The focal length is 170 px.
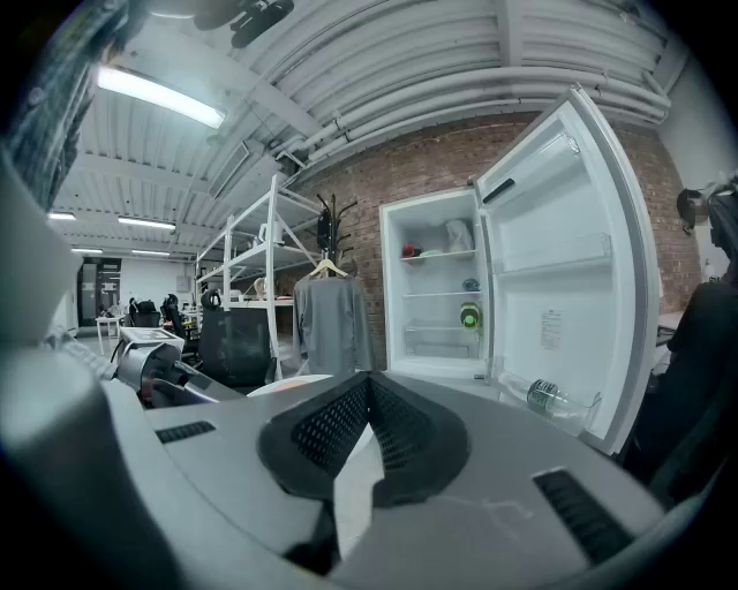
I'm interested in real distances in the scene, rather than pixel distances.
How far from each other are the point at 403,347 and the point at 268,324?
92.5 centimetres

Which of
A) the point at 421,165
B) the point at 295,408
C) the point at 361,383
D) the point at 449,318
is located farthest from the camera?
the point at 421,165

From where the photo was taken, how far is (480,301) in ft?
2.68

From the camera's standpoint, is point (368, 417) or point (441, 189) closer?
point (368, 417)

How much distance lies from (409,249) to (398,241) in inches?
3.67

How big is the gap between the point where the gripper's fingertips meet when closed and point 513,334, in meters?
0.58

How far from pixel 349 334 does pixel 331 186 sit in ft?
5.26

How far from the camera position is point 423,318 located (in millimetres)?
1148

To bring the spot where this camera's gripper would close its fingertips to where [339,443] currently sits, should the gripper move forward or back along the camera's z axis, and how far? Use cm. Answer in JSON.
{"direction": "back", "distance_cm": 3.2}

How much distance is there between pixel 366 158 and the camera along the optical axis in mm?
1500

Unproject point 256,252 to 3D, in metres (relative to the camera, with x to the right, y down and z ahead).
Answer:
(-0.878, -0.310, 1.212)

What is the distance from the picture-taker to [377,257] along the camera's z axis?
4.802 feet

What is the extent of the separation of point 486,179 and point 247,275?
300.8 cm

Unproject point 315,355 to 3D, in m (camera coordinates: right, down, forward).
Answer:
(-0.341, 0.400, 1.048)

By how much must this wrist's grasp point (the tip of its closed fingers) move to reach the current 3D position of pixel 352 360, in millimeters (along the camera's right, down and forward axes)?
(-98, 365, 930)

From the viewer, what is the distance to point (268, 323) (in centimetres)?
112.6

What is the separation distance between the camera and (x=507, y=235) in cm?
44.8

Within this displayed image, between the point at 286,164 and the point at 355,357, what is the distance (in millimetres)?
2264

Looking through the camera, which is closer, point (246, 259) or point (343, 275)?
point (343, 275)

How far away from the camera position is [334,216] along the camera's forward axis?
1.14 m

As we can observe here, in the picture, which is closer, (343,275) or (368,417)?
(368,417)

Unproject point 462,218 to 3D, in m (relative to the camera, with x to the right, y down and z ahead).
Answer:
(0.505, -0.401, 0.837)

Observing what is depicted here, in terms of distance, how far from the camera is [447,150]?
1.11 m

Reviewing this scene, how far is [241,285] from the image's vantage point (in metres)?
2.56

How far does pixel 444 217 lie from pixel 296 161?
1.82 meters

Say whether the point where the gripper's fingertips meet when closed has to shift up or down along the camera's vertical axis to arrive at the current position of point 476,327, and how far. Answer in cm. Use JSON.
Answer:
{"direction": "down", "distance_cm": 10.8}

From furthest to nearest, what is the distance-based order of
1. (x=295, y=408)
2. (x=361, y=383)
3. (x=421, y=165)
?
(x=421, y=165)
(x=361, y=383)
(x=295, y=408)
